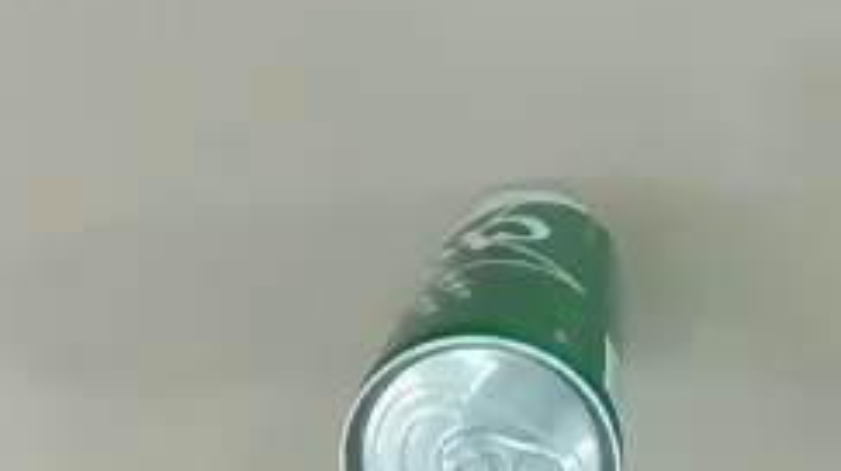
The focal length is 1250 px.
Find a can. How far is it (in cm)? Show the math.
Position in the image: (486, 413)
Endpoints: (365, 387), (614, 387)
Apparent span = 614 - 365 = 249 px
Actual span ≈ 4.5 cm
Distance from the camera = focal length * actual span / apparent span = 1250 * 4.5 / 249 = 22.6 cm
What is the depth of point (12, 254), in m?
0.360
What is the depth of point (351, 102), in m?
0.346
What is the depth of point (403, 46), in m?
0.341
